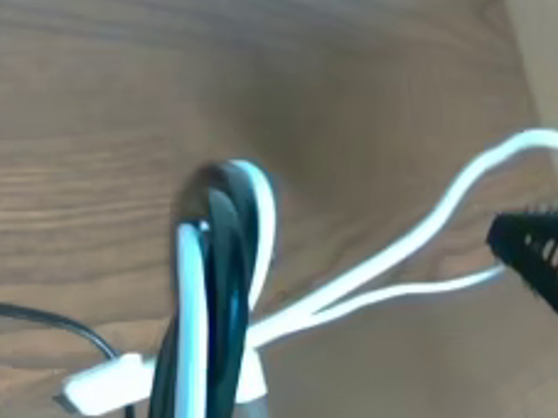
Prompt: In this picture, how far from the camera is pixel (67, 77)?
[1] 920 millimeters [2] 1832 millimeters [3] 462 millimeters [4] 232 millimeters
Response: 3

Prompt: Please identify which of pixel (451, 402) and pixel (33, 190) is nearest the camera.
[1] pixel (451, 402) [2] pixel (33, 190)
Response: 2

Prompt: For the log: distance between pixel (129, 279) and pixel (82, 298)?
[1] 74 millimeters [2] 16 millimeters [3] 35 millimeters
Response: 3

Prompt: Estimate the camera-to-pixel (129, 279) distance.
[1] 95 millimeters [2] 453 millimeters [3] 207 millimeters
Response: 2

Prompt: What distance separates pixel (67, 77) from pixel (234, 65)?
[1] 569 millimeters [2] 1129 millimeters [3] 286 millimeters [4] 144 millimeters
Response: 4

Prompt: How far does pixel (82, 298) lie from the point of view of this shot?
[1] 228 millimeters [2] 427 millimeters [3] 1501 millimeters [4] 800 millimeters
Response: 2

